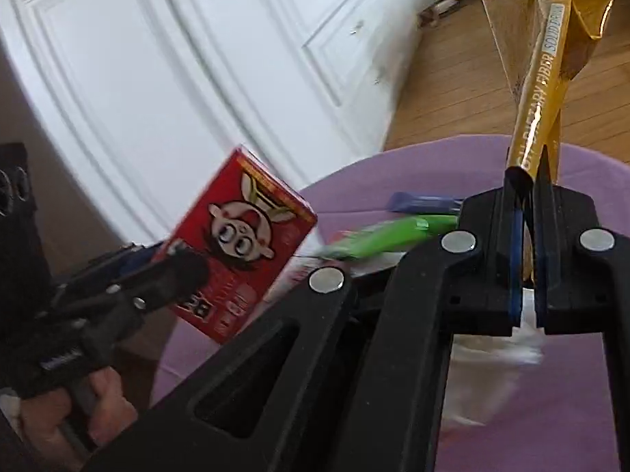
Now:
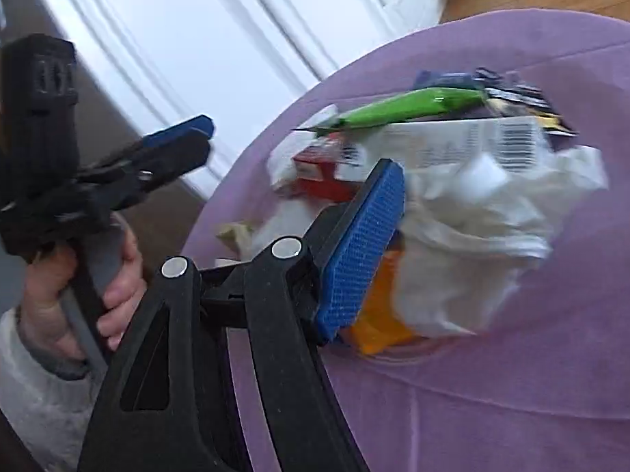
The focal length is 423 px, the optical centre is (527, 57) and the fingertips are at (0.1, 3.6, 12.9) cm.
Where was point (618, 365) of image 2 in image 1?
[600, 438]
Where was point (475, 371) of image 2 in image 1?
[482, 453]
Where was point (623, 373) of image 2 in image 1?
[605, 444]
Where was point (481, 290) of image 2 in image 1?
[484, 391]
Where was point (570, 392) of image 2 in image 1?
[563, 463]
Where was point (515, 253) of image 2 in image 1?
[513, 361]
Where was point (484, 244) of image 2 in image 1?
[486, 356]
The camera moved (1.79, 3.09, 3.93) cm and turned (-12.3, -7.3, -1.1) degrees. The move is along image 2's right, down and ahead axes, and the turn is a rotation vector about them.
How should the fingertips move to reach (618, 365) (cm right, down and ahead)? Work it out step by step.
Same point in image 1: (600, 438)
Lens distortion: too large to triangulate
Estimated depth ≈ 14.6 cm
Right of the camera ≈ 4.0 cm
Down from the camera ≈ 13.6 cm
Offset = (right, down, depth) − fingertips = (4.0, 13.6, 14.6) − (0.1, 3.6, 12.9) = (3.9, 10.0, 1.7) cm
Between the fingers? no
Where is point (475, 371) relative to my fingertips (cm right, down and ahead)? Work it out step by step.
Same point in image 1: (482, 453)
Lens distortion: too large to triangulate
Estimated depth ≈ 16.8 cm
Right of the camera ≈ -2.6 cm
Down from the camera ≈ 15.8 cm
Offset = (right, down, depth) − fingertips = (-2.6, 15.8, 16.8) − (0.1, 3.6, 12.9) = (-2.7, 12.2, 3.9) cm
Between the fingers? no
